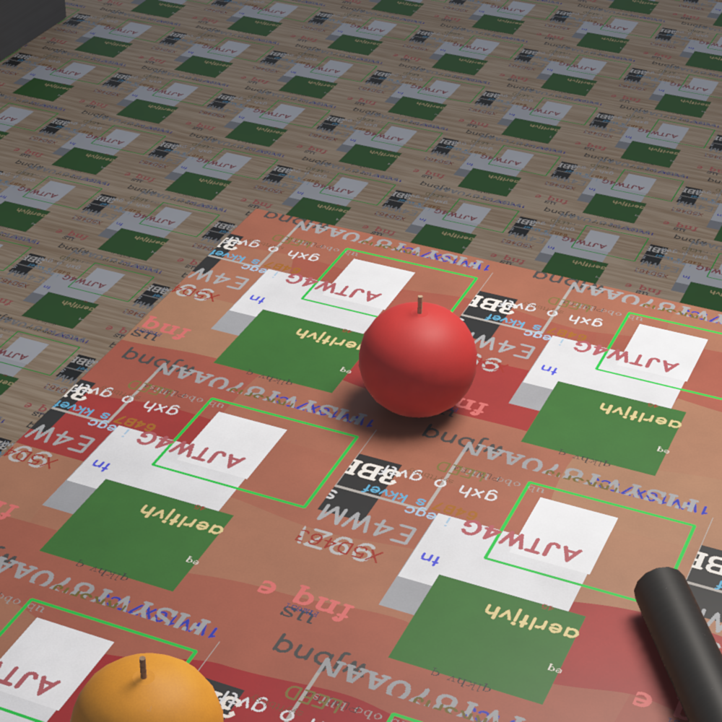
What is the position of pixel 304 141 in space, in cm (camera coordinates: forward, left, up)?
(265.7, 8.5, 32.9)

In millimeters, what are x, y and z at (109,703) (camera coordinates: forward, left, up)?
(696, 99, -134)

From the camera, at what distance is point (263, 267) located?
3.571ft

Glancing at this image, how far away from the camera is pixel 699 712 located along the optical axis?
2.440 ft

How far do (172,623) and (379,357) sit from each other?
7.54 inches

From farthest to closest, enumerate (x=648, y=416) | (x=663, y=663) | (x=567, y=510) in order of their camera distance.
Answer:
(x=648, y=416) > (x=567, y=510) > (x=663, y=663)

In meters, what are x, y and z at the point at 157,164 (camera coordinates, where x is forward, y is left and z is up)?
(2.584, 0.297, 0.285)

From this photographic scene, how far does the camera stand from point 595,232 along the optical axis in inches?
95.86

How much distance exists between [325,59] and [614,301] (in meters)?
1.917

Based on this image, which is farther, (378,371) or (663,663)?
(378,371)

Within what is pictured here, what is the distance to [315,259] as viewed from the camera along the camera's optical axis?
1098 millimetres

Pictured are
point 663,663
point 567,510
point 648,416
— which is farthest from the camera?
point 648,416

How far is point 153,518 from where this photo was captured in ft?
2.886

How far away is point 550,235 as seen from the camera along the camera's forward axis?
2426mm

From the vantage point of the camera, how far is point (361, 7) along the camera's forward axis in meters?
3.101

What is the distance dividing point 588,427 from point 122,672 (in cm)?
33.8

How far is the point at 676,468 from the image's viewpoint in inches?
36.28

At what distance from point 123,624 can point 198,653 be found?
0.041m

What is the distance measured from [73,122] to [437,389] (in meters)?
1.876

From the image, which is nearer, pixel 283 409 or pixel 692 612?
pixel 692 612

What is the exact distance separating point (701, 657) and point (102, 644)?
10.48 inches

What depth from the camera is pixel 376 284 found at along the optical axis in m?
1.074
